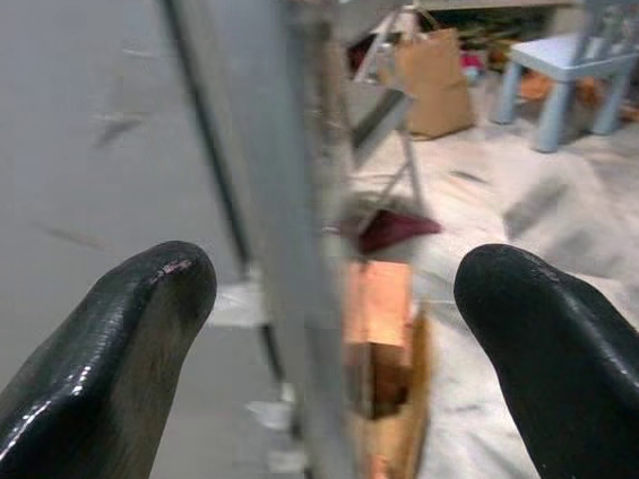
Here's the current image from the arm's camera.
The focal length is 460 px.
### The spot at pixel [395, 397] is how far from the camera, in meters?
0.883

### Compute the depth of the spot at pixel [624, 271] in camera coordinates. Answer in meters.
1.113

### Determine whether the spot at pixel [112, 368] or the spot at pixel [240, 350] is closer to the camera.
spot at pixel [112, 368]

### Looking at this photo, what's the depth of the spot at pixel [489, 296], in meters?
0.092

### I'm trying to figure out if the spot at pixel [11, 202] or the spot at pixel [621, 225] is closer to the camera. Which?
spot at pixel [11, 202]

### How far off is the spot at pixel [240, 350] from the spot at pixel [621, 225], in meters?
1.285

